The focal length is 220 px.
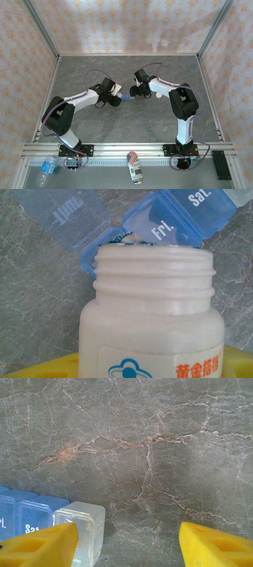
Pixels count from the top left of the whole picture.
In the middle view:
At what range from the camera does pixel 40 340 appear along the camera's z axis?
0.129m

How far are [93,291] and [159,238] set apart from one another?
0.165 feet

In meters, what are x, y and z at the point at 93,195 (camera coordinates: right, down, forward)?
(-0.019, -0.052, 0.127)

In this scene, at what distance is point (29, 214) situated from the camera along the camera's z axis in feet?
0.411

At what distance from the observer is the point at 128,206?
5.15 inches

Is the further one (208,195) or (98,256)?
(208,195)

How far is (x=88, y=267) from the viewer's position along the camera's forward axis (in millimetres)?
112

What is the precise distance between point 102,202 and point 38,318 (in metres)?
0.078

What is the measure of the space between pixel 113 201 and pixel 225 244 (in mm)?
78

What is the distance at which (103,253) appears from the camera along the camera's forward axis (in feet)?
0.203

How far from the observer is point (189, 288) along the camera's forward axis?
57mm

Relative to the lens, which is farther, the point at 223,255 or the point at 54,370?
the point at 223,255

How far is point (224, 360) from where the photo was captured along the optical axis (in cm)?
6.9

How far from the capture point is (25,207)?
0.124 m

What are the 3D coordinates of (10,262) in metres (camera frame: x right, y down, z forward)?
(-0.066, -0.012, 0.126)

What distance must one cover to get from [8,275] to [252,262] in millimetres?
153

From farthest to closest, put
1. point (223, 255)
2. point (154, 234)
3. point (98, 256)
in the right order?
point (223, 255)
point (154, 234)
point (98, 256)
